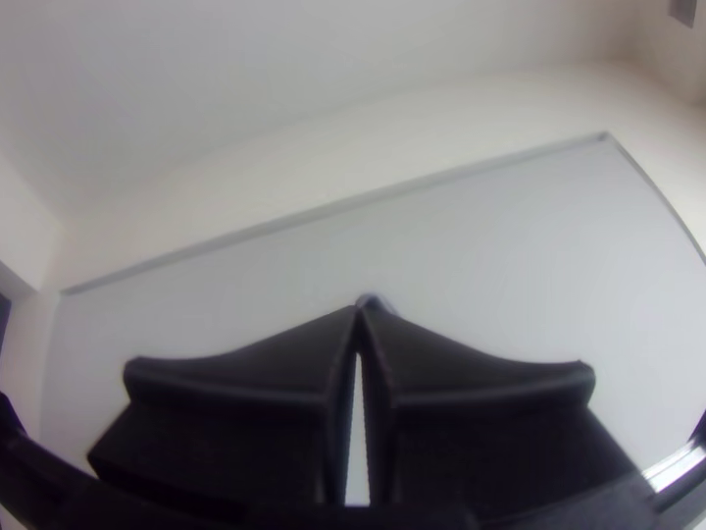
(1) I wonder if the pale grey panel located at 517,245 is further away from the camera than the spot at 136,297. (yes/no)
Solution: No
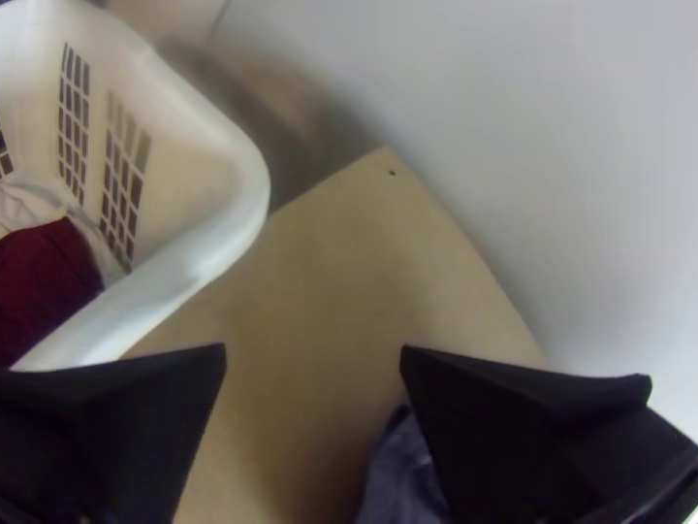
(2) I wonder if the spot at 377,106 is further away from the camera than the spot at 457,23. (yes/no)
Solution: Yes
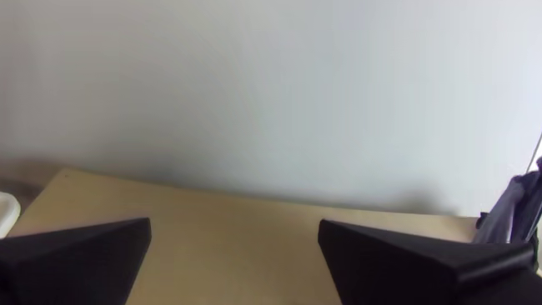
(3) I wonder if the spot at 195,287 is further away from the camera than the spot at 361,242. (yes/no)
Solution: Yes
